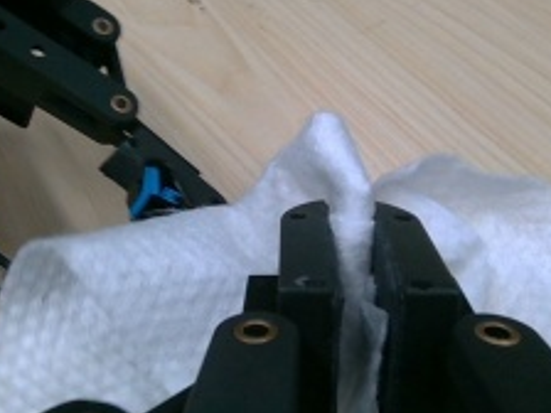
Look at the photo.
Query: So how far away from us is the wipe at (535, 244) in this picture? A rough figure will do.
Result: Around 134 mm.
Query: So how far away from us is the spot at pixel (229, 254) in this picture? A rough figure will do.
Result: Around 107 mm.
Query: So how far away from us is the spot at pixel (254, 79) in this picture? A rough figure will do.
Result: Around 250 mm.
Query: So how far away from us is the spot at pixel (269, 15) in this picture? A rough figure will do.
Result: Around 278 mm.
